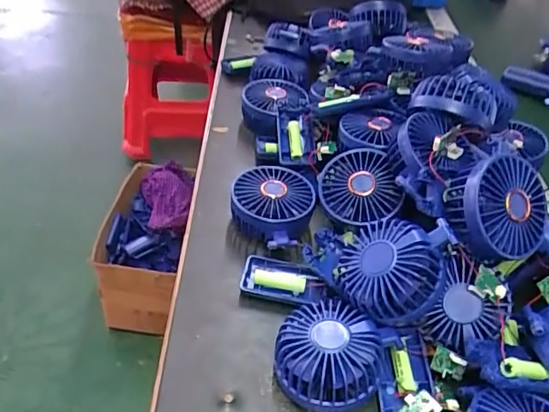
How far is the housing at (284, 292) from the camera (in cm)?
49.6
